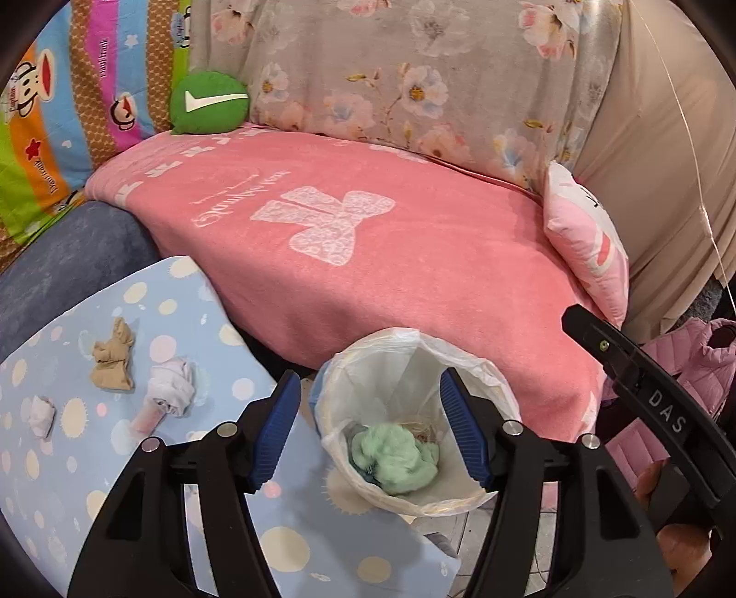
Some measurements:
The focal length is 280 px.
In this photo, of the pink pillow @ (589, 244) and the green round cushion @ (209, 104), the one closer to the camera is the pink pillow.
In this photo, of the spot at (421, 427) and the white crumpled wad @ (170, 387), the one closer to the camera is the white crumpled wad @ (170, 387).
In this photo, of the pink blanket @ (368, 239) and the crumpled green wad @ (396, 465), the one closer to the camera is the crumpled green wad.
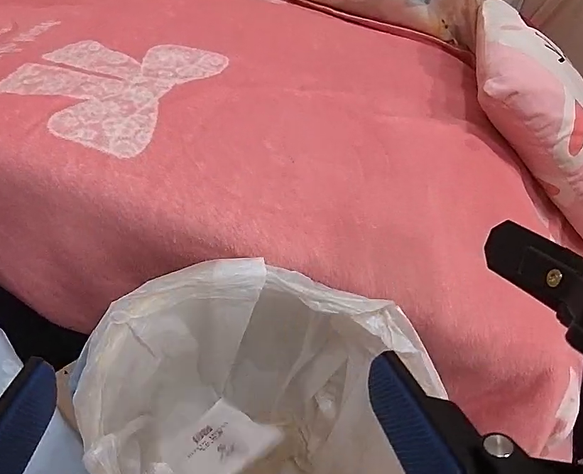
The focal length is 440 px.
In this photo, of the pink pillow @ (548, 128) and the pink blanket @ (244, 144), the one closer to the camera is the pink blanket.
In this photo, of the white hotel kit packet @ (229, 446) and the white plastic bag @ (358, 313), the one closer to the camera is the white plastic bag.
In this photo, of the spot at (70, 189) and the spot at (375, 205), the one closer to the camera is the spot at (70, 189).
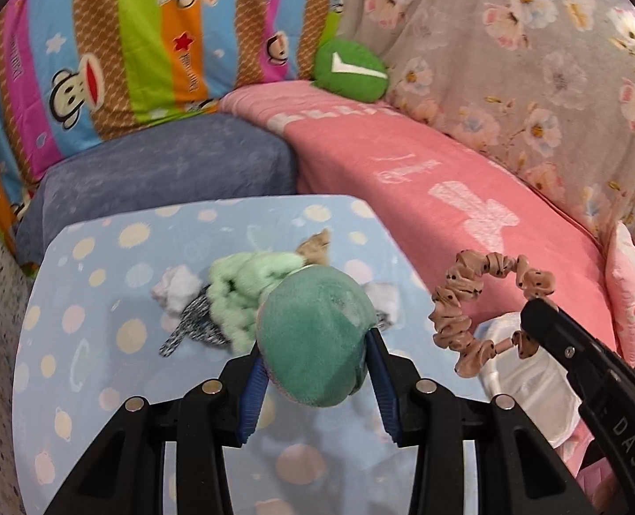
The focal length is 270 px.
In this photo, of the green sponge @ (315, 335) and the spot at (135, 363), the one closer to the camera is the green sponge @ (315, 335).
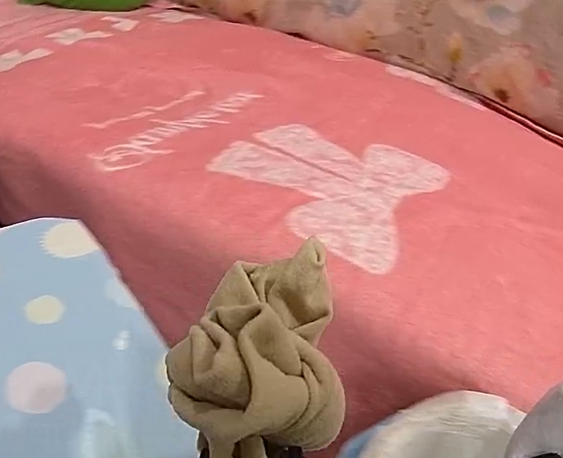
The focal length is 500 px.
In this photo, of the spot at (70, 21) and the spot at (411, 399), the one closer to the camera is the spot at (411, 399).
